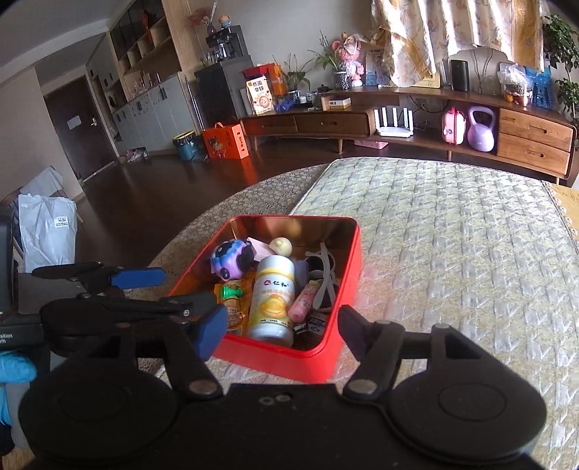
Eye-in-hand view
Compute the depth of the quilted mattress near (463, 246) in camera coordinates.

The distance between the lens and the quilted mattress near (463, 246) is 0.32 metres.

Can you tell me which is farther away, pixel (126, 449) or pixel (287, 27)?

Of pixel (126, 449) and pixel (287, 27), the one sitting further away is pixel (287, 27).

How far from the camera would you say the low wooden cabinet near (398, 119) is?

Looking through the camera, the low wooden cabinet near (398, 119) is about 1.56 metres away.

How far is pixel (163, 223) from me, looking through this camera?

The distance from the camera to pixel (163, 223) is 1.76 metres.

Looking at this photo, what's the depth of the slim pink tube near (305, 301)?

The slim pink tube near (305, 301) has a depth from the camera of 0.26 metres.

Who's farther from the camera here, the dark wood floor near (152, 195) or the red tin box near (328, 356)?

Depth comparison of the dark wood floor near (152, 195) and the red tin box near (328, 356): the farther is the dark wood floor.

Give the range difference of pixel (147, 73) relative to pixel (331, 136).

Pixel (147, 73) sits deeper in the scene than pixel (331, 136), by 1.07 metres.

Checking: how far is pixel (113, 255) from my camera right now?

In this image, the depth of pixel (113, 255) is roughly 1.61 metres.

